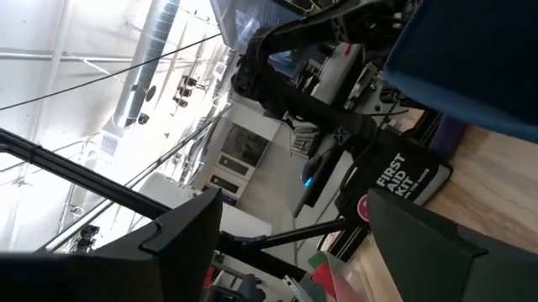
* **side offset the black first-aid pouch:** Right by 21 cm.
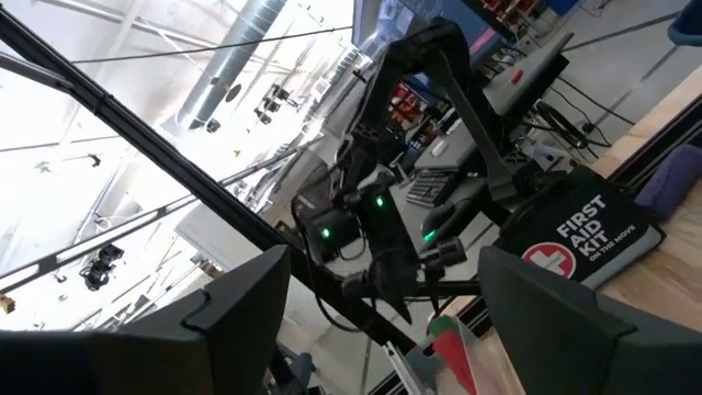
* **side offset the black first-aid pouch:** Right by 28 cm.
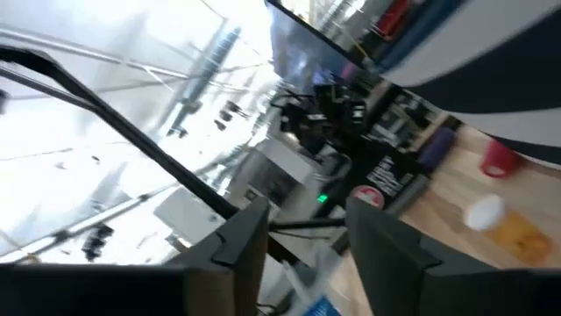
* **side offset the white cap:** Right by 21 cm.
